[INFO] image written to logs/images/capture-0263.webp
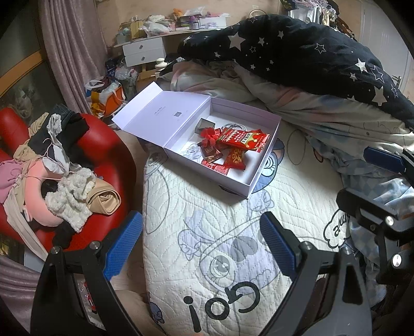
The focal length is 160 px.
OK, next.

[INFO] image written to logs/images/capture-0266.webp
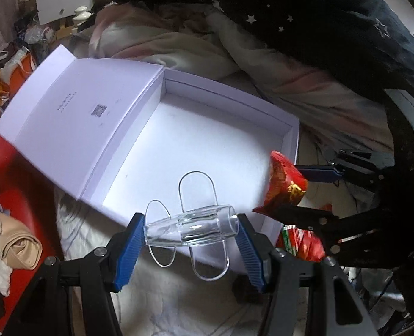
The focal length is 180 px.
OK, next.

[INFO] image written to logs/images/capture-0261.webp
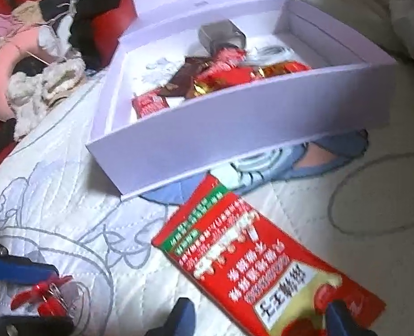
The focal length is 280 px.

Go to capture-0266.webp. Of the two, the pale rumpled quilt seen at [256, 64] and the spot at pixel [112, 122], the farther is the pale rumpled quilt seen at [256, 64].
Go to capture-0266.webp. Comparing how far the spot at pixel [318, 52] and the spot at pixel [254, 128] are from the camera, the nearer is the spot at pixel [318, 52].
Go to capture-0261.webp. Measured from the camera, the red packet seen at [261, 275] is 13 cm away.
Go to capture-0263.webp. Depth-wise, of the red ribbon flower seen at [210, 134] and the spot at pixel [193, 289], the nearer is the spot at pixel [193, 289].
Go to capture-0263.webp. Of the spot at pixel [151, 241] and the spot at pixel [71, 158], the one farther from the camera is the spot at pixel [71, 158].
